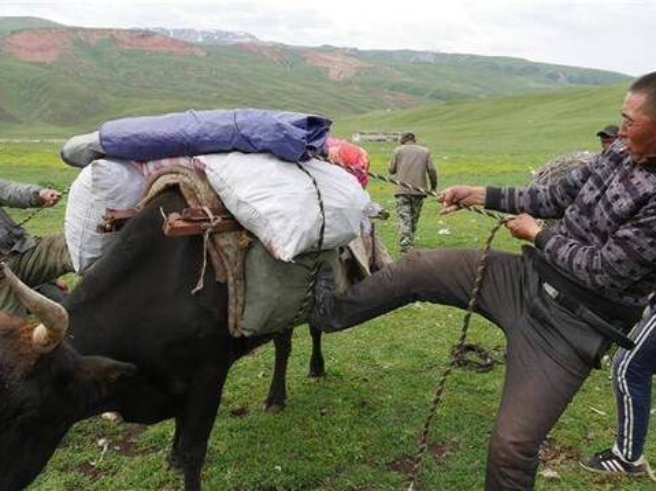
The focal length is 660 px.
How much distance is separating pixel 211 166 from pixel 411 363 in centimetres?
394

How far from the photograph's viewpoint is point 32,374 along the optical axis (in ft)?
11.9

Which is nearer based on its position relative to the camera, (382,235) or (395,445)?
(395,445)

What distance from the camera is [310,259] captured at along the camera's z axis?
4652 millimetres

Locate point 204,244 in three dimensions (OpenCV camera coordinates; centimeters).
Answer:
(-83, -1, 440)

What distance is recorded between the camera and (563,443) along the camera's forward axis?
5801mm

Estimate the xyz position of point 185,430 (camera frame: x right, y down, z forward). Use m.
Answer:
(-1.03, 1.34, 4.71)

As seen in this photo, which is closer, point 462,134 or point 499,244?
point 499,244

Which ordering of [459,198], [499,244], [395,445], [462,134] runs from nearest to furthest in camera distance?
1. [459,198]
2. [395,445]
3. [499,244]
4. [462,134]

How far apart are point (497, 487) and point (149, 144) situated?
3.20 meters

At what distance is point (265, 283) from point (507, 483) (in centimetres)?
196

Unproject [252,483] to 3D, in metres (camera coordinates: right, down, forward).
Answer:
(-0.59, 1.86, 5.10)

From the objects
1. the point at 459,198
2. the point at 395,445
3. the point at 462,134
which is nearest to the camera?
the point at 459,198

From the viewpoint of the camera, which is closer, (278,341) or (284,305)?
(284,305)

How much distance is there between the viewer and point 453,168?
93.7ft

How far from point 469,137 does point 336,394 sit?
1787 inches

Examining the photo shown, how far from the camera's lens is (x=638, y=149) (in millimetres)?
3503

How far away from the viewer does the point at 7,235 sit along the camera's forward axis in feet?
19.3

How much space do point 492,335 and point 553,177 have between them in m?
2.84

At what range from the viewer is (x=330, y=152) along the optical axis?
5889 millimetres

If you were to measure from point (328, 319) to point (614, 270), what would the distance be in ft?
6.26

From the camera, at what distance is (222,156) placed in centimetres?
465

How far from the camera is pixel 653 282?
3.61 m
